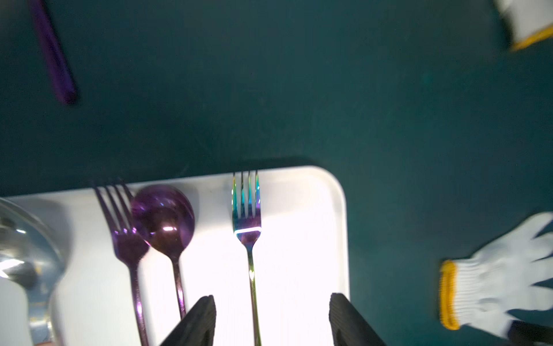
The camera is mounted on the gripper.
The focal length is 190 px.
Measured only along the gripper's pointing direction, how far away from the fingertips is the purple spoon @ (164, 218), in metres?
0.046 metres
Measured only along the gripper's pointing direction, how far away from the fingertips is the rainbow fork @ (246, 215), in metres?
0.067 metres
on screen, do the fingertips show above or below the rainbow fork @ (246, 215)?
Below
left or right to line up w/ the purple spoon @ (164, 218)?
Left
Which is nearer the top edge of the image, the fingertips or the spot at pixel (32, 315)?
The fingertips
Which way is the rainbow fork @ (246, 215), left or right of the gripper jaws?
Left
